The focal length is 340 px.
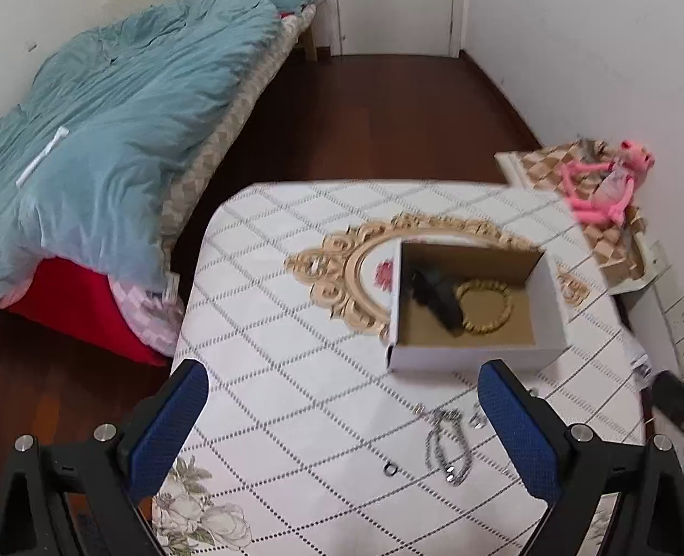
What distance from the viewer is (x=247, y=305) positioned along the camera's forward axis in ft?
1.297

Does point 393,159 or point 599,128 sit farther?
point 393,159

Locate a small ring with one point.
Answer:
[389,469]

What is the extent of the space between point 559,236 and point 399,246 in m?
0.285

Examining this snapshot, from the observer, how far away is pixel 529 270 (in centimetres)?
35.7

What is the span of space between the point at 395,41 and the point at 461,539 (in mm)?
2555

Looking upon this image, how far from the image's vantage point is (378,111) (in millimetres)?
1497

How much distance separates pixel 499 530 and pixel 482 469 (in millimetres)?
72

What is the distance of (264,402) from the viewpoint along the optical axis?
0.327 m

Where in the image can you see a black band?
[434, 295]

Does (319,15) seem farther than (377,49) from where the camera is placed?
No

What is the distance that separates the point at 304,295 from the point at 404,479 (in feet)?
0.777

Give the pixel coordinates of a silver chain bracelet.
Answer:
(448, 445)

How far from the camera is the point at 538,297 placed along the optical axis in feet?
1.119

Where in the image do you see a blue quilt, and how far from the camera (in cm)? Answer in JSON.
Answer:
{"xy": [94, 124], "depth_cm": 39.9}

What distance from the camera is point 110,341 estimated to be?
1.864ft

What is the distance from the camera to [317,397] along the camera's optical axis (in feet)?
1.081

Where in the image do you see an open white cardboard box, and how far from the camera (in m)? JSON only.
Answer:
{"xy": [468, 356], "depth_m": 0.290}

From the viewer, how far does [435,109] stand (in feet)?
4.921

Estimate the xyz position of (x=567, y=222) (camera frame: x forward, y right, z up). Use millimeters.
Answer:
(441, 361, 85)

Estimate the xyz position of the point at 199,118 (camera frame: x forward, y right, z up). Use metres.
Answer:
(0.559, -0.279, 0.310)

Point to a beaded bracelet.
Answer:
[485,306]

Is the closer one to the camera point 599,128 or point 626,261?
point 626,261
